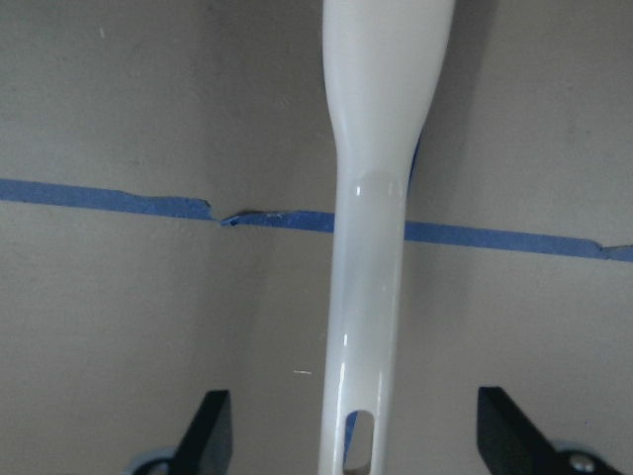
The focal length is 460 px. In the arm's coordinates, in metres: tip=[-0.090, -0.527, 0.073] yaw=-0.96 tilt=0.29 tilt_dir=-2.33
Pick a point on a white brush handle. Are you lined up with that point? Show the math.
White brush handle: at (383, 45)
Where the gripper would land: (353, 406)
Gap right in the image ~ 0.011 m
Gap up in the image ~ 0.117 m
Image right, in the arm's axes = (cos(yaw), sin(yaw)) = (cos(-0.96), sin(-0.96)) = (0.574, -0.819)
Image up, in the arm's axes = (-sin(yaw), cos(yaw)) = (0.819, 0.574)
Move = gap right * image right + gap up * image up = 0.011 * (0.574, -0.819) + 0.117 * (0.819, 0.574) = (0.102, 0.058) m
Goal = tip + move = (-0.090, -0.527) + (0.102, 0.058) = (0.012, -0.469) m
Length of the move = sqrt(0.102**2 + 0.058**2) = 0.117 m
Lined up (within 0.02 m)? 0.117 >= 0.02, so no
